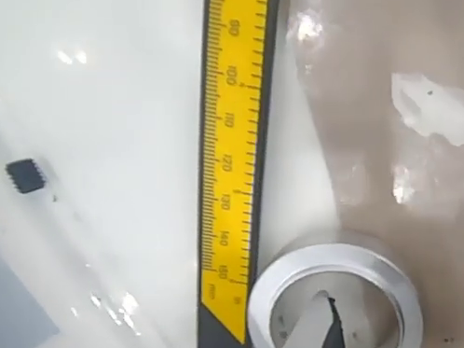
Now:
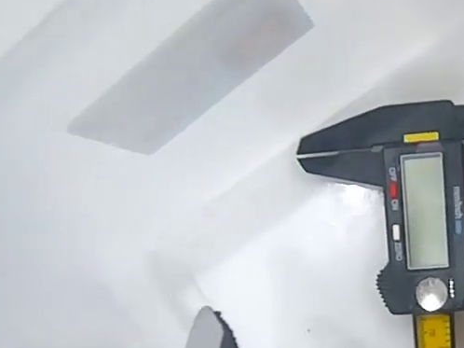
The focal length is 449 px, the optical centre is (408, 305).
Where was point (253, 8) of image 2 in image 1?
out of view
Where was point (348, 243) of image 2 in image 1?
out of view
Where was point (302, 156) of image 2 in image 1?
out of view
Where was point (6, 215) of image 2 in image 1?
out of view
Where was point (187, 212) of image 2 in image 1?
out of view
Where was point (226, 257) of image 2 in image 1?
out of view
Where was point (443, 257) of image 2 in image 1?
out of view
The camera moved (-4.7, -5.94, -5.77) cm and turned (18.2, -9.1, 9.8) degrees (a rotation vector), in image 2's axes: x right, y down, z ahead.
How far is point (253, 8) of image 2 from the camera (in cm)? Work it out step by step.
Match in image 1: out of view, so can't triangulate
Depth by eye ≈ 9.8 cm
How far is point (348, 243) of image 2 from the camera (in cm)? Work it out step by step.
Match in image 1: out of view, so can't triangulate
Depth by eye ≈ 17.6 cm
